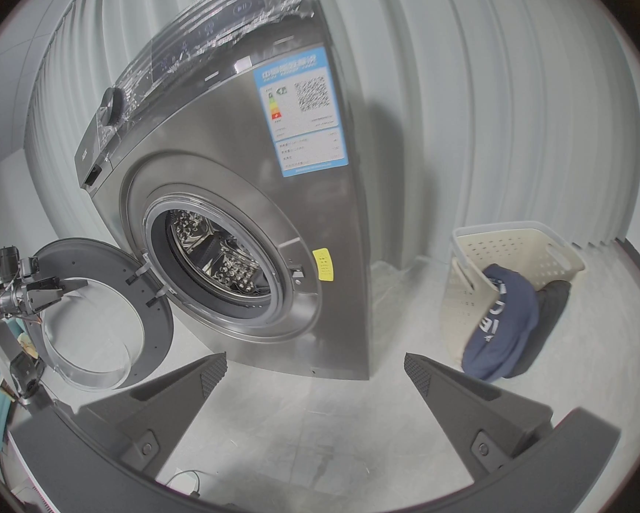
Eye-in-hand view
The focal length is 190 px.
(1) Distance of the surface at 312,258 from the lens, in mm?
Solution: 253
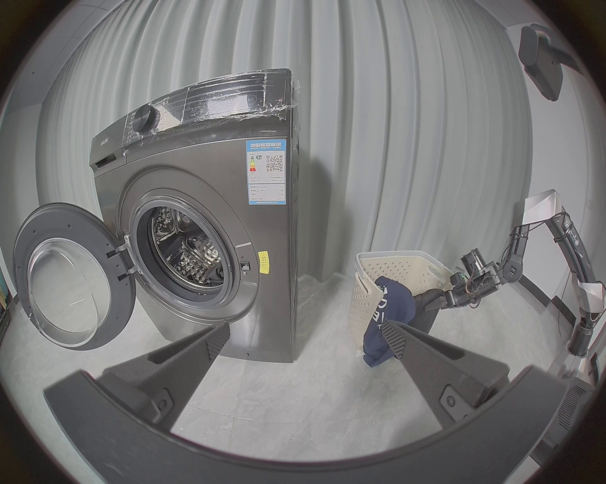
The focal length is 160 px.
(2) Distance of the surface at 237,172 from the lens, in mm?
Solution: 255
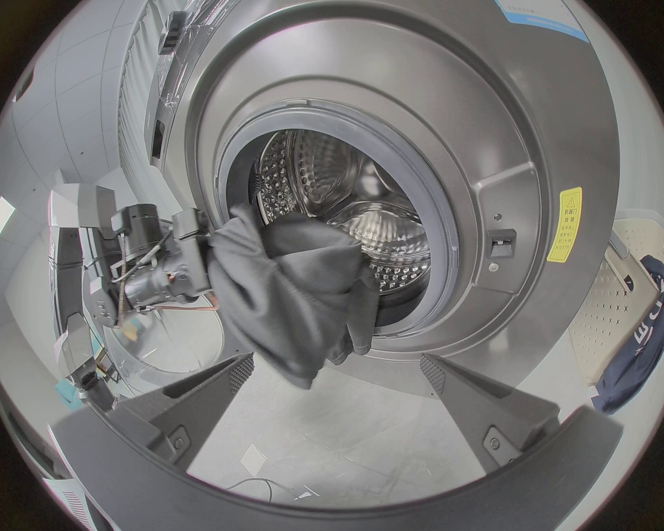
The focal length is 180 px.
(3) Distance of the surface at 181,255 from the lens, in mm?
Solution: 143
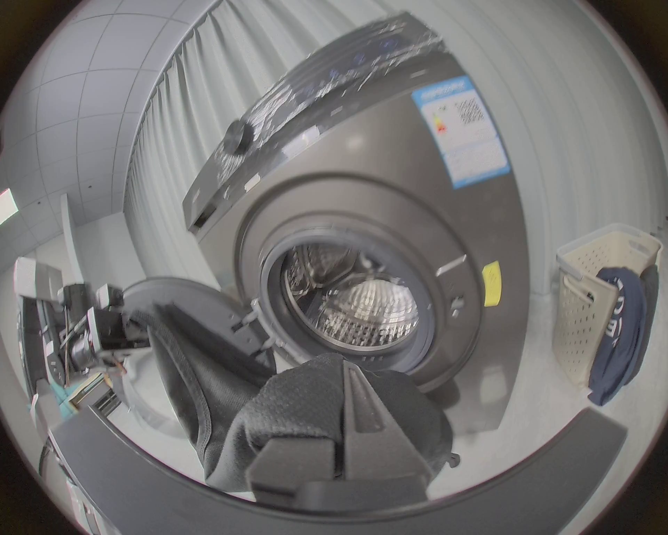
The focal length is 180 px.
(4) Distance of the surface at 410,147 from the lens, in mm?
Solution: 155
